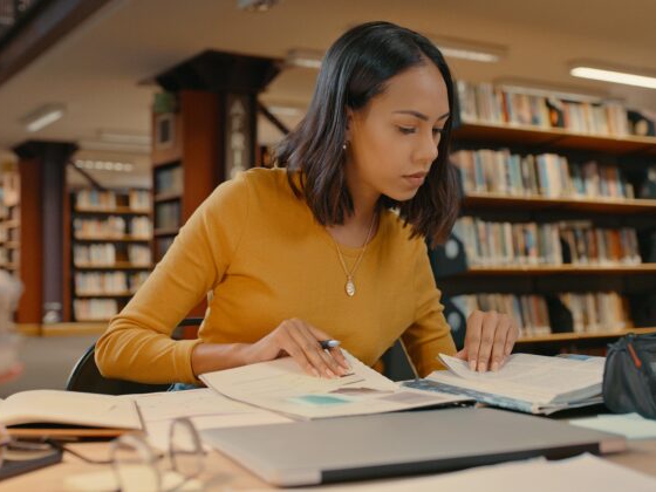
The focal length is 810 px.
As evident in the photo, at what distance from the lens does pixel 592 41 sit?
624 cm

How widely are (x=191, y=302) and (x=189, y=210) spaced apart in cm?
528

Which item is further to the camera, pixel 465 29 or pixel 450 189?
pixel 465 29

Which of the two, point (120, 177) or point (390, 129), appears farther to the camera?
point (120, 177)

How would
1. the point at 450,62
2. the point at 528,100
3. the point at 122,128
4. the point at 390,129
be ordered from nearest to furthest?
the point at 390,129 < the point at 528,100 < the point at 450,62 < the point at 122,128

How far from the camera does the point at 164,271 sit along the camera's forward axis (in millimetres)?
1516

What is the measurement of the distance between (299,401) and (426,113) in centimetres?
72

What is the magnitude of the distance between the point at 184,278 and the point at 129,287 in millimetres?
9938

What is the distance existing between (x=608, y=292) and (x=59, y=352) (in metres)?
5.36

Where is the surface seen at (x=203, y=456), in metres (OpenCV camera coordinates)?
(-0.12, 0.20, 0.75)

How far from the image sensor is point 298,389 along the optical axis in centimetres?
109

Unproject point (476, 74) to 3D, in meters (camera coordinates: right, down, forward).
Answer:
(1.28, -1.48, 7.06)

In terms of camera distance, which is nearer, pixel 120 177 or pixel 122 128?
pixel 122 128

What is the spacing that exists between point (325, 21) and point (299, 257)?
422 centimetres

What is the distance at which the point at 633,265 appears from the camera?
5384 mm

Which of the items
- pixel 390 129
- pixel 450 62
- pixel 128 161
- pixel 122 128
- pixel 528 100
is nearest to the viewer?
pixel 390 129

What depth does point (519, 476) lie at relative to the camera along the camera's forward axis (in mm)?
637

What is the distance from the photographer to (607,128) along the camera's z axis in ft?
17.2

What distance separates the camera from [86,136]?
1003 centimetres

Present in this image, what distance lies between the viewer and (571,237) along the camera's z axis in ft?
16.9

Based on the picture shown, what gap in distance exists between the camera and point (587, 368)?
3.99 ft

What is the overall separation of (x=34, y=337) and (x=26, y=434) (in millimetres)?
10071

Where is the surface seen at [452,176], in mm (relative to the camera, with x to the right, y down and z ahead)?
(279, -156, 1830)
